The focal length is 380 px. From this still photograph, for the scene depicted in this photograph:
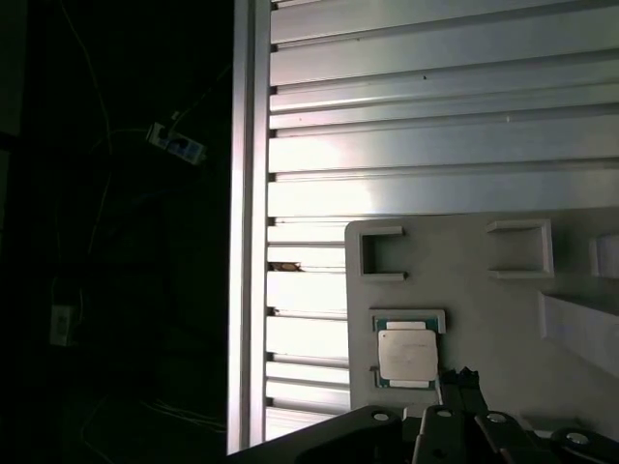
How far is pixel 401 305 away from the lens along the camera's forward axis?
291mm

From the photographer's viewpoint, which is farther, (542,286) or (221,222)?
(221,222)

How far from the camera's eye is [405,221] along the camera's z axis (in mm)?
293

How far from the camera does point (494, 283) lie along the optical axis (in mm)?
270

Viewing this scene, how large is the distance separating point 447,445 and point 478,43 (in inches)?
11.46

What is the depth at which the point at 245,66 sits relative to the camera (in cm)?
33.3

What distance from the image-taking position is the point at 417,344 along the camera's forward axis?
0.907ft

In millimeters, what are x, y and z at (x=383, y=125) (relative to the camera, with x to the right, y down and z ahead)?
(61, -92, 308)

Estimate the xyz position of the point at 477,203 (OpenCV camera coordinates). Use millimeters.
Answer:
(125, -26, 281)

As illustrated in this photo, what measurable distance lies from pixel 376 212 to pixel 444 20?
0.16 metres

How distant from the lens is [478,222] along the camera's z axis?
0.28 meters

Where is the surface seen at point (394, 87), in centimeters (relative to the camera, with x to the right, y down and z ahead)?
(6.9, -12.2, 30.6)

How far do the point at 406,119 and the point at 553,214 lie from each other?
126 mm

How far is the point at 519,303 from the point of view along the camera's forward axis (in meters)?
0.26

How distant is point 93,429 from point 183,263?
76.6 centimetres

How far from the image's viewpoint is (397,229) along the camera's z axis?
0.27 m

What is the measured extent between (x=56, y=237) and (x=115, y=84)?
0.68 m

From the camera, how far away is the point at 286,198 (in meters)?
0.33

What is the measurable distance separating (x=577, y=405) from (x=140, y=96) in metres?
1.61

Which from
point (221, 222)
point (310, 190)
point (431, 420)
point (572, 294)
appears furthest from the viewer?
point (221, 222)

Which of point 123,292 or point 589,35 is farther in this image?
point 123,292

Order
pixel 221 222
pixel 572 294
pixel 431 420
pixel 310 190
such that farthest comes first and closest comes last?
pixel 221 222, pixel 310 190, pixel 572 294, pixel 431 420
